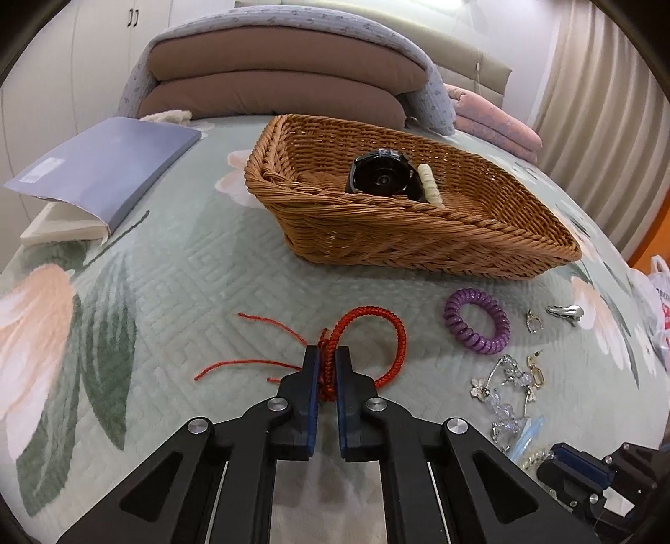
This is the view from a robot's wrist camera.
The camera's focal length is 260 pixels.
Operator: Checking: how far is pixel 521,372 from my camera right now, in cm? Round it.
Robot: Its depth is about 14 cm.
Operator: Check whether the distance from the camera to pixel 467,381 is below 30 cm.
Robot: yes
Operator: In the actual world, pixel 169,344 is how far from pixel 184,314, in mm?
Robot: They're about 20 mm apart.
